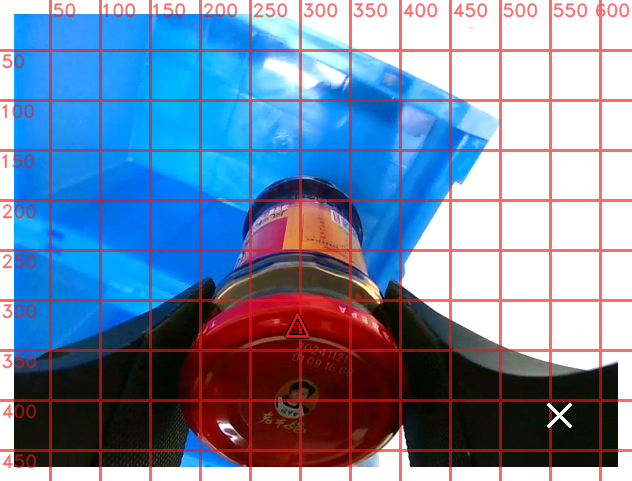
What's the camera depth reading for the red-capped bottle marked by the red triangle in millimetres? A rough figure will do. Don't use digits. Ninety-four millimetres.
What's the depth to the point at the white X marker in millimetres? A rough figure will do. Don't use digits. Forty-eight millimetres.
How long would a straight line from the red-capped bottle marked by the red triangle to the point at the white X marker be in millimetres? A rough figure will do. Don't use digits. Fifty-nine millimetres.
